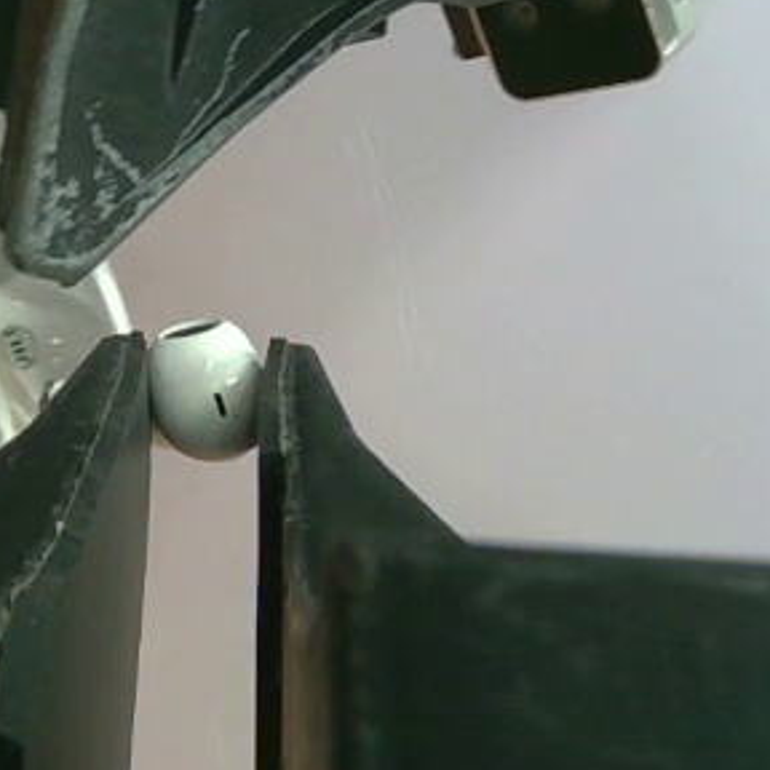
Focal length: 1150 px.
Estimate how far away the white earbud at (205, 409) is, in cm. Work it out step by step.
True span ≈ 1.7 cm
Edge pixels: (205, 322), (205, 458)
Apparent span = 458 - 322 = 136 px
Depth = focal length · true span / apparent span = 1150 · 1.7 / 136 = 14.4 cm
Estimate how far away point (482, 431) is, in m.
0.632
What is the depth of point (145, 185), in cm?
16.4
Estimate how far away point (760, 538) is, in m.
0.574
